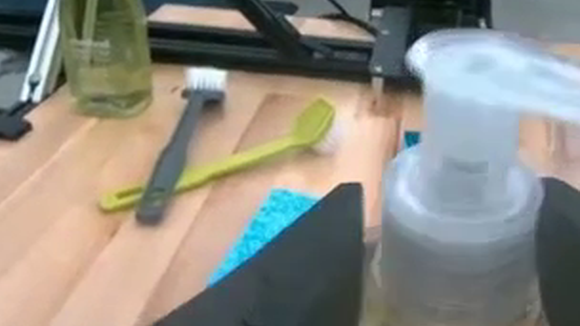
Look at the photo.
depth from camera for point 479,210 99 millimeters.
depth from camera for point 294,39 651 millimeters.
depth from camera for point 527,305 107 millimeters.
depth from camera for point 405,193 103 millimeters.
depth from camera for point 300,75 659 millimeters.
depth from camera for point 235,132 562 millimeters.
